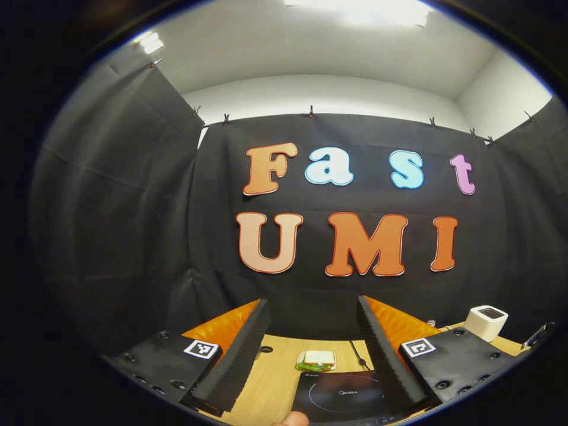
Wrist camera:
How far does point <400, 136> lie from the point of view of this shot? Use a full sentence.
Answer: From the look of it, point <400, 136> is 78.6 centimetres from the camera.
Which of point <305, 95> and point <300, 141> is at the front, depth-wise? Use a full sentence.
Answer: Looking at point <305, 95> and point <300, 141>, the camera sits closer to point <300, 141>.
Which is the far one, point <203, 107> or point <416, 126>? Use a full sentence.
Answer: Ranking point <203, 107> and point <416, 126> by depth, the farther comes out as point <203, 107>.
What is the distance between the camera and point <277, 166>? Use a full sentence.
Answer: The depth of point <277, 166> is 90.9 centimetres.
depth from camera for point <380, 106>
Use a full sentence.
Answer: Point <380, 106> appears at a camera distance of 149.5 centimetres.
